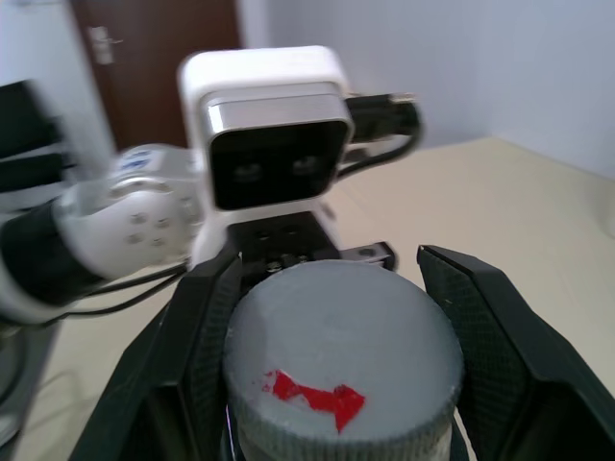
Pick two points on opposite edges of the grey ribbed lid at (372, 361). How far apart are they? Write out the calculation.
True size ≈ 4.5 cm
Endpoints: (224, 361), (461, 361)
Size in the image = 461 - 224 = 237 px
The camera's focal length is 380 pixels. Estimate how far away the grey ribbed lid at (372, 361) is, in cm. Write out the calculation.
Depth = focal length × true size / size in the image = 380 × 4.5 / 237 = 7.2 cm
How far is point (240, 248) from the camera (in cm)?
13.8
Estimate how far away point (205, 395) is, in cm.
6.5
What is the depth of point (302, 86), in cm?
11.2
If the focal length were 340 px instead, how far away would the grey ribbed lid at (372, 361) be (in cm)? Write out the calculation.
Depth = focal length × true size / size in the image = 340 × 4.5 / 237 = 6.5 cm
